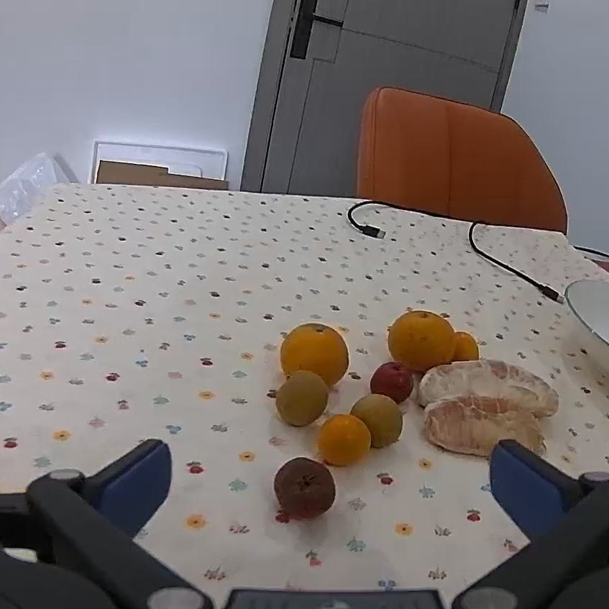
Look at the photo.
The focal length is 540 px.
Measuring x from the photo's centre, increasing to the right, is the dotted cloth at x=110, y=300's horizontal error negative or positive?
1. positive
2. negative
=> 2
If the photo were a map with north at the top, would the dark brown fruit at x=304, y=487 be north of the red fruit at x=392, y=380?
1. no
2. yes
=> 1
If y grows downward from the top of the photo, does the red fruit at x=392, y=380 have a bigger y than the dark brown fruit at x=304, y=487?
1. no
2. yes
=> 1
